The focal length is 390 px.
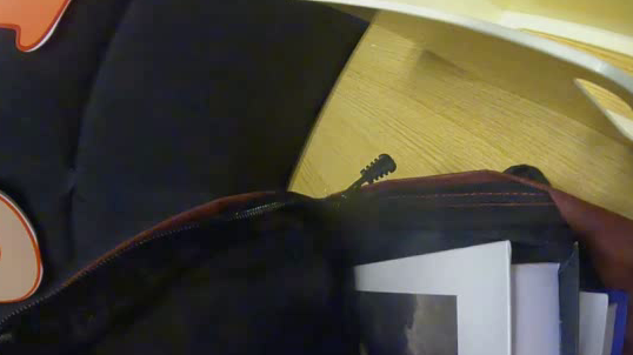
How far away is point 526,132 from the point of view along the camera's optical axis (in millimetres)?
267

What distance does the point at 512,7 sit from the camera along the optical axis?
0.875ft

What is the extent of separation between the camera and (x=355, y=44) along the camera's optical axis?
503 millimetres

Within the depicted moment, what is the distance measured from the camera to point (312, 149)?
542 millimetres

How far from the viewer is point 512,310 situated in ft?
0.26

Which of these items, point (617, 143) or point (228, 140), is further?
point (228, 140)

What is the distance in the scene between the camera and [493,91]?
305 millimetres

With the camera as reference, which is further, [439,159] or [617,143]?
[439,159]

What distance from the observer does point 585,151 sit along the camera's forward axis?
0.718 feet

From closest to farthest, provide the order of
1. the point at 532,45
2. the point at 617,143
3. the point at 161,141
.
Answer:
the point at 532,45 < the point at 617,143 < the point at 161,141

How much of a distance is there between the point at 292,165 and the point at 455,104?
0.27 m

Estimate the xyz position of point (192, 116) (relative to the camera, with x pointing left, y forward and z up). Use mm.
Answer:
(153, 434, 86)

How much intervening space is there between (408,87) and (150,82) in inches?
11.54

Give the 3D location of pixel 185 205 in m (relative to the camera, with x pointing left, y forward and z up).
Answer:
(0.178, 0.485, -0.033)

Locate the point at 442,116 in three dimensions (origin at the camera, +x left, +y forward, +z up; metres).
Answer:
(-0.121, 0.356, 0.071)

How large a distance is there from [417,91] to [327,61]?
0.15 metres

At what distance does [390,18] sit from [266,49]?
0.952ft

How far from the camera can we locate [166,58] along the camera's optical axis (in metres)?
0.38

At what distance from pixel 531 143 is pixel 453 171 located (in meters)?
0.08

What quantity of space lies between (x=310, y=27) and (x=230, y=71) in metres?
0.11

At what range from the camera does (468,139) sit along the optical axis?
0.32m

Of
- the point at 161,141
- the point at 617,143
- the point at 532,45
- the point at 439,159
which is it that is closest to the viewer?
the point at 532,45

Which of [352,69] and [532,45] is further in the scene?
[352,69]
